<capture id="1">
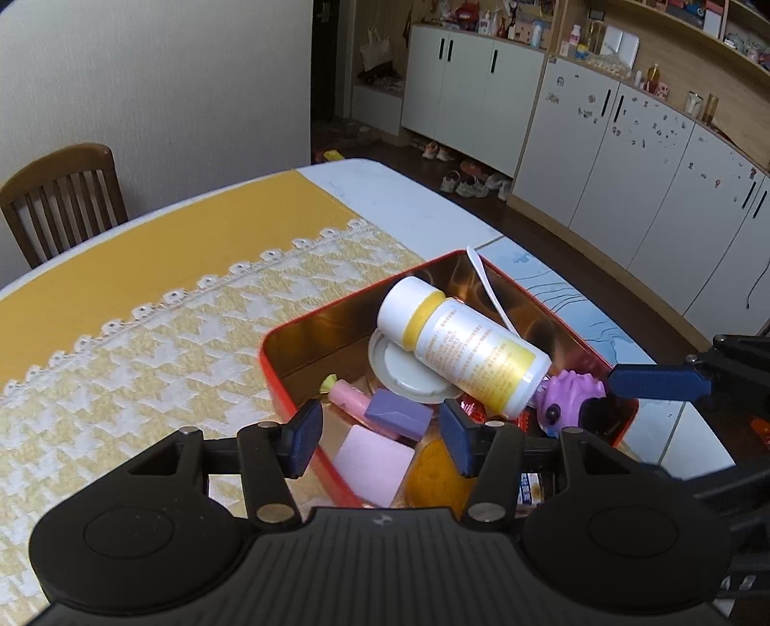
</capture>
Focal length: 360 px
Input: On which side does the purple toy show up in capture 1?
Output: right
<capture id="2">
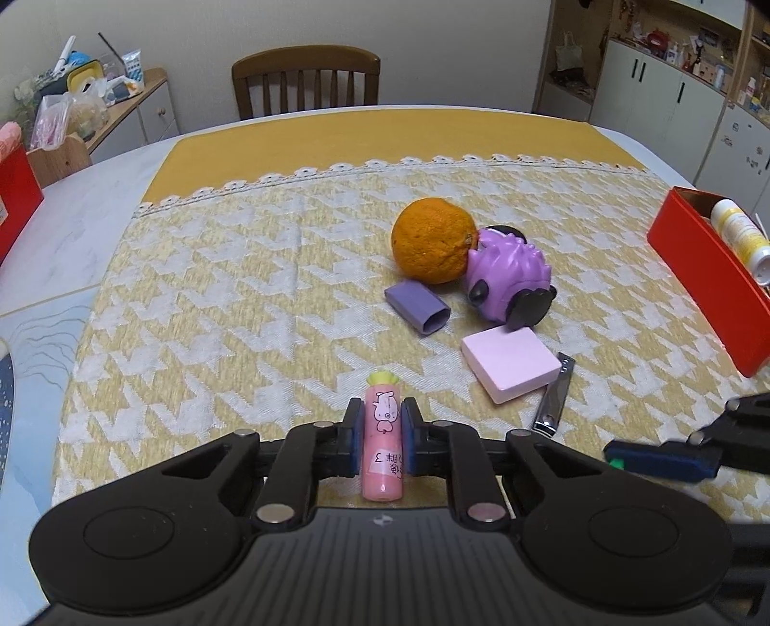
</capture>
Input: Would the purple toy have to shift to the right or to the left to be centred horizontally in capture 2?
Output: left
